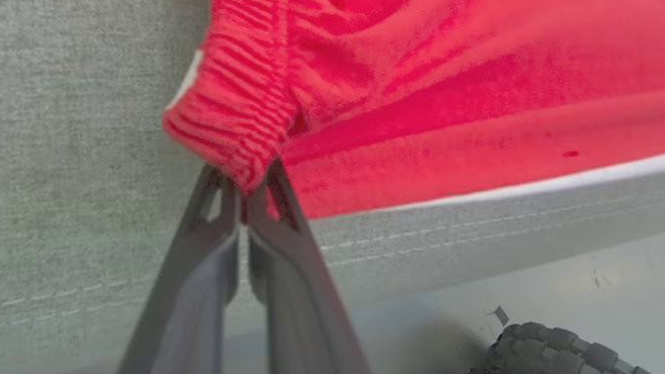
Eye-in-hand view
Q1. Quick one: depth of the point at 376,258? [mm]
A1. The camera is 179 millimetres from the point at 376,258.

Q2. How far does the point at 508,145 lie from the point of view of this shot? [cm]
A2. It's 17.4 centimetres away.

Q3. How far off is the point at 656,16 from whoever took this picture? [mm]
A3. Roughly 200 millimetres from the viewpoint.

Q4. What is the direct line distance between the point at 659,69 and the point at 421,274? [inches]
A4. Somewhere around 4.6 inches.

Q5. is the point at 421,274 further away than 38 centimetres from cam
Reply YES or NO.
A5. NO

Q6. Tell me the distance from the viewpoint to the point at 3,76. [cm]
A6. That's 10.5 centimetres.

